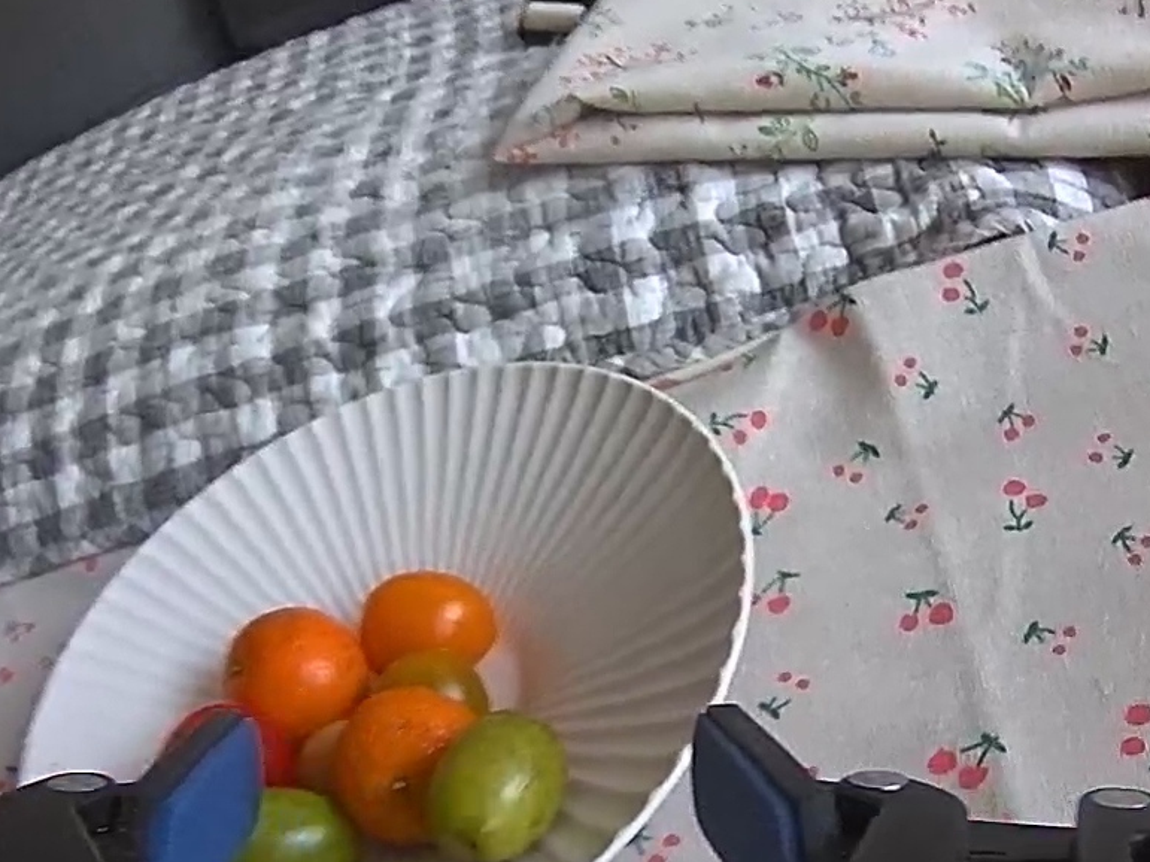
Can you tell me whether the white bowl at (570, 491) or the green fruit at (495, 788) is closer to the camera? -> the green fruit
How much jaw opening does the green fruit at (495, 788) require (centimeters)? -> 2.7 centimeters
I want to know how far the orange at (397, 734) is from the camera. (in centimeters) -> 24.5 centimeters
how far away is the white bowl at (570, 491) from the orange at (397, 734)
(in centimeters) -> 9.9 centimeters
